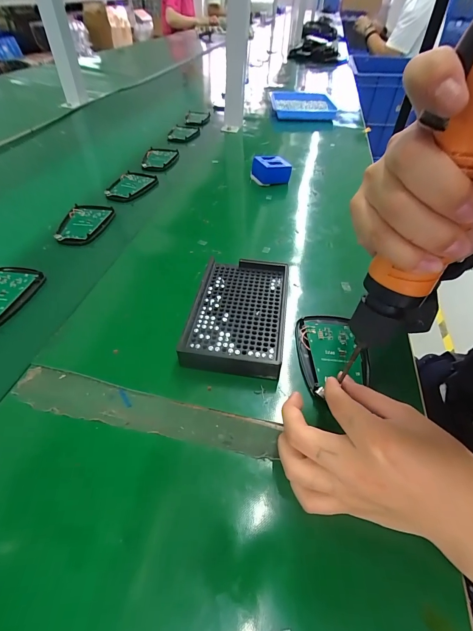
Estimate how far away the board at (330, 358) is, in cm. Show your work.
Edge pixels: (320, 316), (320, 396)
Real size ≈ 7.4 cm
Size in pixels = 396 - 316 = 80 px
Focal length ≈ 300 px
Distance = focal length * real size / size in pixels = 300 * 7.4 / 80 = 27.8 cm
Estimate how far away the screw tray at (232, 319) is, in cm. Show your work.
Edge pixels: (241, 259), (241, 376)
Real size ≈ 11.7 cm
Size in pixels = 376 - 259 = 117 px
Distance = focal length * real size / size in pixels = 300 * 11.7 / 117 = 30.0 cm
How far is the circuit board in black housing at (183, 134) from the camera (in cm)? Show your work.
Edge pixels: (168, 134), (199, 135)
Real size ≈ 7.3 cm
Size in pixels = sqrt((199 - 168)^2 + (135 - 134)^2) = 31 px
Distance = focal length * real size / size in pixels = 300 * 7.3 / 31 = 70.6 cm
